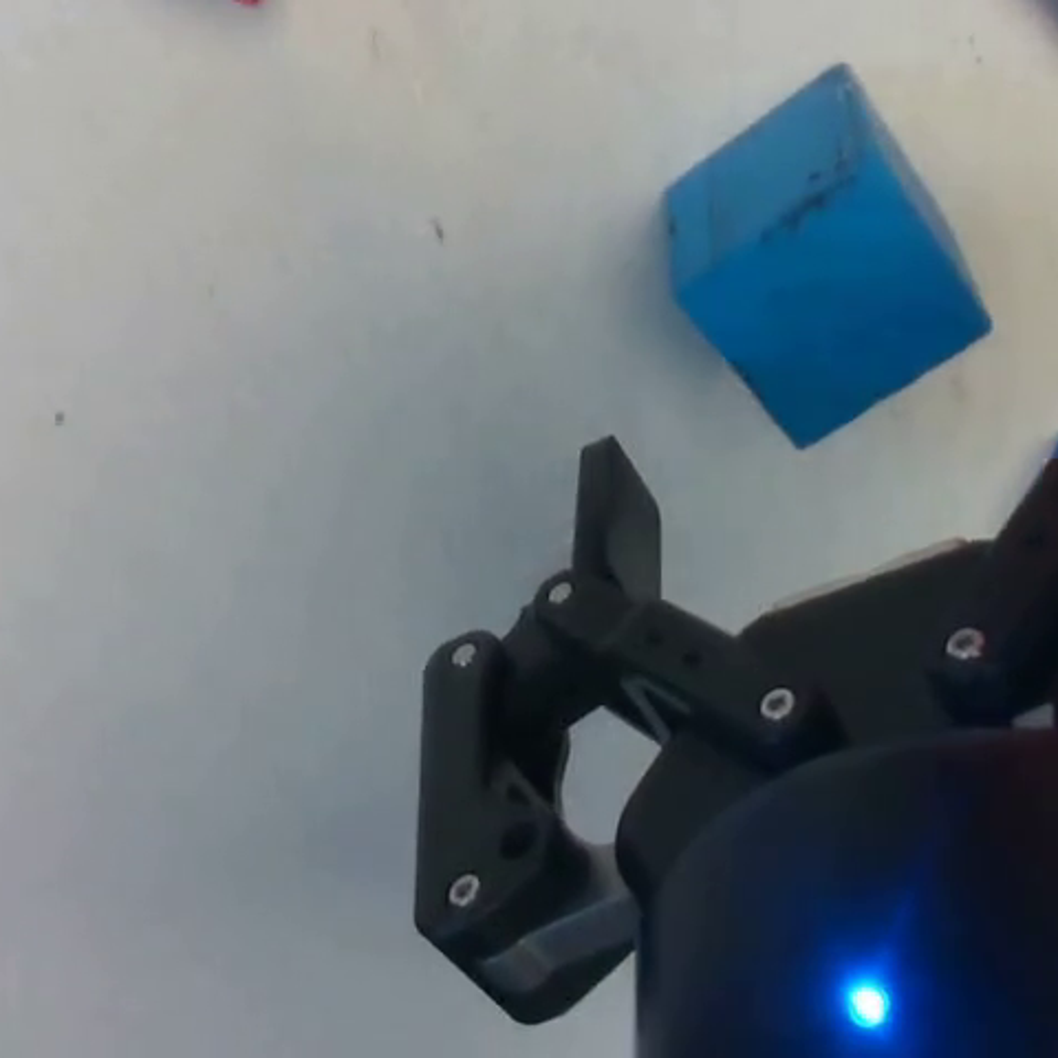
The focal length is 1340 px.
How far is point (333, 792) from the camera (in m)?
0.43
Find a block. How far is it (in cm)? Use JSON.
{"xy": [827, 250], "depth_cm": 26.5}
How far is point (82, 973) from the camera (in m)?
0.49
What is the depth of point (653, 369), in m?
0.34
